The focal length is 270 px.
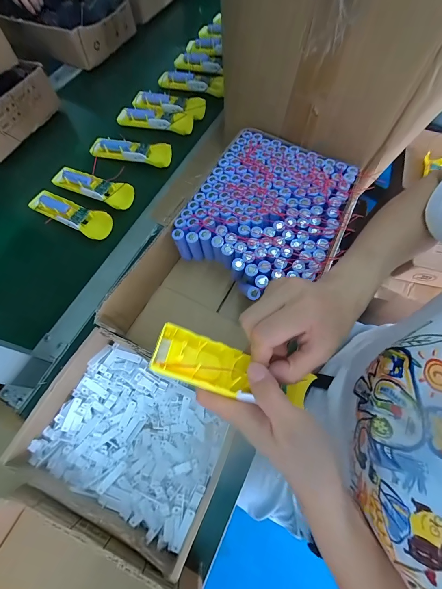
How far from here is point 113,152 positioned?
21.13 inches

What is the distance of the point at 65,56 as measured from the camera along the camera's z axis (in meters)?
0.65

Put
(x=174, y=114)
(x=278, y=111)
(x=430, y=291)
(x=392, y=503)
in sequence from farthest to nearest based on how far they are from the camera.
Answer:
(x=430, y=291) > (x=174, y=114) > (x=278, y=111) > (x=392, y=503)

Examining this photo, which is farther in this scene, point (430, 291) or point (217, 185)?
point (430, 291)

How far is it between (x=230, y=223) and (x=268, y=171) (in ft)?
0.38

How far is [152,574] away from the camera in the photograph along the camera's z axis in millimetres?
246

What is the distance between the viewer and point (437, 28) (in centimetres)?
30.6

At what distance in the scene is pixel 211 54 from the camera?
0.66 meters

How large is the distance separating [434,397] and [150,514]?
0.31 m

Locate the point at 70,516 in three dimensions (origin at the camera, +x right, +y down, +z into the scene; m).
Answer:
(-0.145, 0.214, 0.264)

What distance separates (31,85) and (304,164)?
0.55 meters

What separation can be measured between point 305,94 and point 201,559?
2.034 ft

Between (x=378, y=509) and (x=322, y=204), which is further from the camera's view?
(x=322, y=204)

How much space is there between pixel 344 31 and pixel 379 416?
43.5 centimetres

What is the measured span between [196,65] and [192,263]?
1.687 feet

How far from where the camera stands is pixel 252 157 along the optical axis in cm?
44.6

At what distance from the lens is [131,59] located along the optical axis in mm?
715

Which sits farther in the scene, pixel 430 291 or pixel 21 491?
pixel 430 291

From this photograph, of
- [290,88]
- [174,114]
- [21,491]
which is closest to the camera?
[21,491]

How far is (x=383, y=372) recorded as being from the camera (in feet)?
0.84

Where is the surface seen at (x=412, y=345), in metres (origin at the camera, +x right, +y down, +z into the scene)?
(0.168, 0.045, 0.239)

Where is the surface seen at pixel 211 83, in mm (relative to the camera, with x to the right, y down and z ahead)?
(-20, -470, 606)

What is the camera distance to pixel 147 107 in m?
0.59
